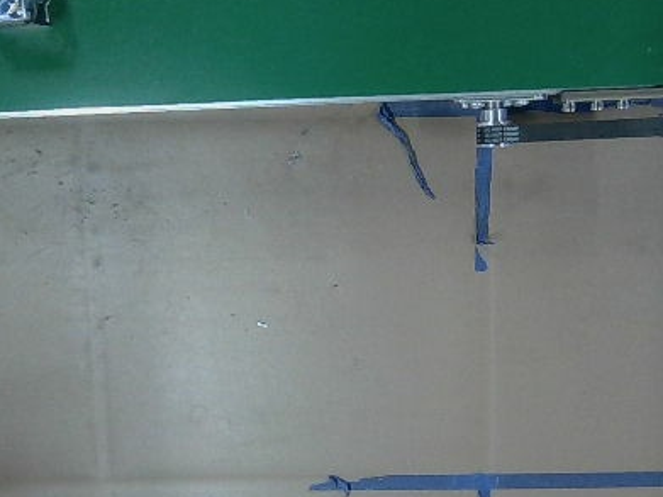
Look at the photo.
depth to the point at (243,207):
50.1 cm.
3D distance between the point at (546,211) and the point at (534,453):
15.7 cm.
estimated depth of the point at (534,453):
50.1 cm.
